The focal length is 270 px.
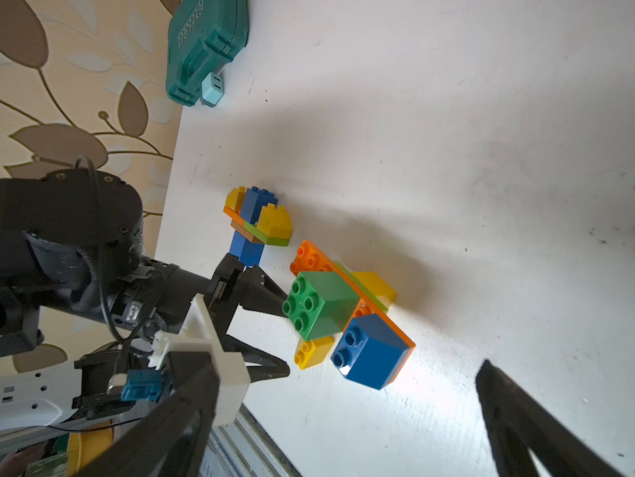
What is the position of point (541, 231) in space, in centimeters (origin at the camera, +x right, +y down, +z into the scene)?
(15.1, -0.4, 16.6)

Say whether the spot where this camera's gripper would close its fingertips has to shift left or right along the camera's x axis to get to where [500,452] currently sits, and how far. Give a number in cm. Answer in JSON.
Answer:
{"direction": "right", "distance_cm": 5.0}

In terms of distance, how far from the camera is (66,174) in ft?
0.710

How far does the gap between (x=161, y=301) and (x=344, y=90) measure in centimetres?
27.2

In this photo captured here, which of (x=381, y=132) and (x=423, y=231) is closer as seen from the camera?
(x=423, y=231)

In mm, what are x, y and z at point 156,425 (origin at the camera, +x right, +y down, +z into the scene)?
(-42, 46, 75)

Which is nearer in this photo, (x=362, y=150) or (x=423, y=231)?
(x=423, y=231)

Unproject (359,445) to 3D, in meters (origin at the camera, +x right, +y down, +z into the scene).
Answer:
(0.040, 0.178, 0.247)

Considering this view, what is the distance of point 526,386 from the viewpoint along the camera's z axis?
6.53 inches

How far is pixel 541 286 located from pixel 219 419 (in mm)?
216

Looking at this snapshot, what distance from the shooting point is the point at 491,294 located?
0.183 m

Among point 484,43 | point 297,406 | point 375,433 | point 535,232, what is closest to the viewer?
point 535,232

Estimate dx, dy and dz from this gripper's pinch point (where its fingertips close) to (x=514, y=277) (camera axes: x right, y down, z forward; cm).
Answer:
(12.9, -2.4, 7.9)

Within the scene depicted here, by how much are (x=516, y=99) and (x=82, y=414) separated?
2.049 ft

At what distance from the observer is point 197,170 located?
0.542 m

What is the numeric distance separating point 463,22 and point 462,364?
26.1 cm

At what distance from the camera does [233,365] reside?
0.172 m

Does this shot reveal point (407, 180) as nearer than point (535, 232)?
No

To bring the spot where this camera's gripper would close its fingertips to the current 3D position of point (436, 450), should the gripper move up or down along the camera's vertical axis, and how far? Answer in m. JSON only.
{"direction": "down", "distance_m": 0.103}

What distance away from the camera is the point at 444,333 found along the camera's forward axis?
0.668ft

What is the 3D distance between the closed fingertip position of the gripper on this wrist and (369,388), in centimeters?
17.4

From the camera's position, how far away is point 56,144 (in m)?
0.611

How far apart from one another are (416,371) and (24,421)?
49.1 centimetres

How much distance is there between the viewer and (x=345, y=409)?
260 millimetres

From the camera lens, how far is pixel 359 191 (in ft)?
0.890

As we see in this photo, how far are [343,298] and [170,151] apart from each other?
73.8cm

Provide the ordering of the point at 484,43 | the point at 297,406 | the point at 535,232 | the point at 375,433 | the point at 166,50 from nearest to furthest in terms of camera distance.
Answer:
the point at 535,232 < the point at 484,43 < the point at 375,433 < the point at 297,406 < the point at 166,50
